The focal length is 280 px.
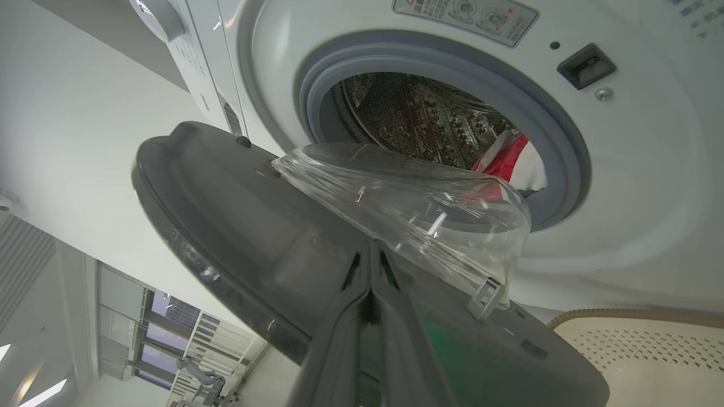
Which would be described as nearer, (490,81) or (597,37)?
(597,37)

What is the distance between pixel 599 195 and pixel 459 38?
0.530 ft

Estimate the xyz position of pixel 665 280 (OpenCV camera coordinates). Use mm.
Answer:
(280, 71, 242)

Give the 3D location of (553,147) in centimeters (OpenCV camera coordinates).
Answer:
(12.7, -3.7, 18.2)

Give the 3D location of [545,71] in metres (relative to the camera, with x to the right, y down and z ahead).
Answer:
(0.098, -0.070, 0.144)

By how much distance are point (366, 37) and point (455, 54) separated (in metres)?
0.06

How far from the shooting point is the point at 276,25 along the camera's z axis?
0.19 metres

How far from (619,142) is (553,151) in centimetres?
3.5

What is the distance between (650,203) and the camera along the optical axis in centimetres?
18.6

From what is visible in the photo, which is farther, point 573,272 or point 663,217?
point 573,272

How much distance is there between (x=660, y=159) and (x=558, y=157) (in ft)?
0.17

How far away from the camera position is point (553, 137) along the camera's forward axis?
17.4cm

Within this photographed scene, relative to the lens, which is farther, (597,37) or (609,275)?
(609,275)

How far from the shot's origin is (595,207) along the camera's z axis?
0.22 meters

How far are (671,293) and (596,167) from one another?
18.7cm

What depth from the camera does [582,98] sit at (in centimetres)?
14.7

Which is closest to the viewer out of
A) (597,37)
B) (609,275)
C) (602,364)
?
(597,37)

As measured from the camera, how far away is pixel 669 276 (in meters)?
0.23

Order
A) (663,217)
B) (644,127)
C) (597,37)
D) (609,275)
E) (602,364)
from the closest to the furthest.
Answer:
1. (597,37)
2. (644,127)
3. (663,217)
4. (609,275)
5. (602,364)

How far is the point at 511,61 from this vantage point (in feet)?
0.49

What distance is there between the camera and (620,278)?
28.5cm

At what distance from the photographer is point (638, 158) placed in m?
0.16
